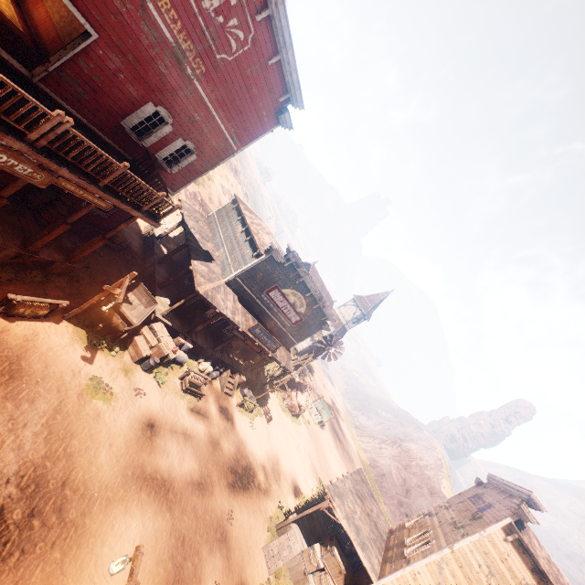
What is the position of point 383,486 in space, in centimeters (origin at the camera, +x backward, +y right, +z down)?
(-5097, 1585, 3385)

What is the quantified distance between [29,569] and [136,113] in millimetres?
13613

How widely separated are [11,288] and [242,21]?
39.5 ft

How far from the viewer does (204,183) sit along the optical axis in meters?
42.9

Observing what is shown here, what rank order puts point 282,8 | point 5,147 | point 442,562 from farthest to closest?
point 442,562, point 282,8, point 5,147

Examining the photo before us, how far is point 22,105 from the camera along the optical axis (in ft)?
24.8

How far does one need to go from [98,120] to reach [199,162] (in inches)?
184

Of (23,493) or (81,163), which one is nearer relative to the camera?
(23,493)

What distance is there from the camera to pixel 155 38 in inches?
359

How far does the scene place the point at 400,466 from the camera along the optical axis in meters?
55.3

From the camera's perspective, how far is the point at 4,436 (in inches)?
302

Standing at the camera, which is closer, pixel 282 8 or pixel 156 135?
pixel 282 8

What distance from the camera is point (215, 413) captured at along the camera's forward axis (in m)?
17.3

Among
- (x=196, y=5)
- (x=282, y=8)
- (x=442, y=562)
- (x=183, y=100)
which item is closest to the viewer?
(x=196, y=5)

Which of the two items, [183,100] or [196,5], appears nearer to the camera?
[196,5]

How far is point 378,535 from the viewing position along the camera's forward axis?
1927cm

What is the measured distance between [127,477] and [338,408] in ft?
181

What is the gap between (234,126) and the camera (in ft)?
44.6

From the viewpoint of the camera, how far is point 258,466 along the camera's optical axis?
1855 cm

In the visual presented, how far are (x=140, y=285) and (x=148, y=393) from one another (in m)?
5.22

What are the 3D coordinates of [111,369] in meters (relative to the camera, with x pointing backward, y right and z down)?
(-12.08, -7.45, 3.19)

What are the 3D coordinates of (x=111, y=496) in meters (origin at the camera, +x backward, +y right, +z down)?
(-9.34, -5.76, 6.52)

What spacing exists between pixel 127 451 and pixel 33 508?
11.0 feet
